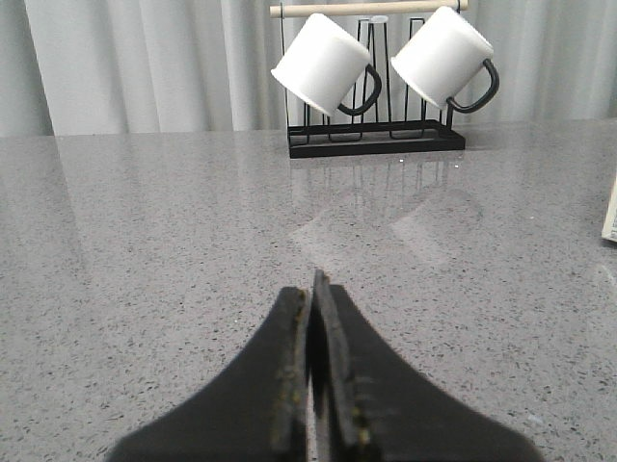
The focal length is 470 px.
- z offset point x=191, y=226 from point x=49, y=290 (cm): 9.2
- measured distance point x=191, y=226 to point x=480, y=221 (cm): 24.6
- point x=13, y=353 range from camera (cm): 25.9
